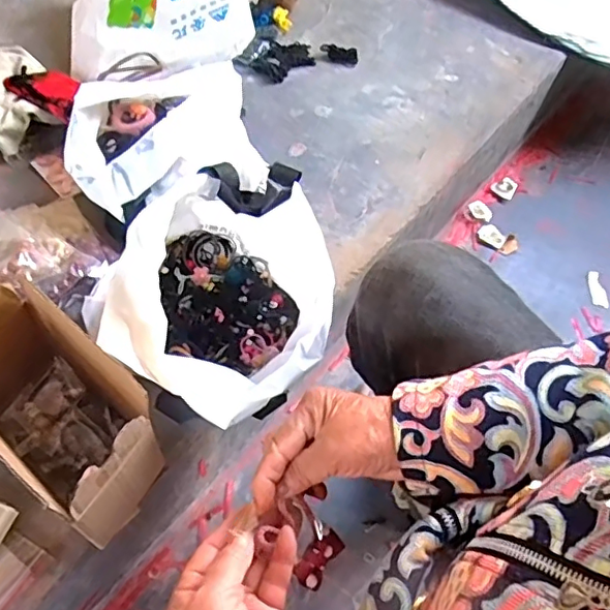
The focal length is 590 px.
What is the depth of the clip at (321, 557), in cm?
39.5
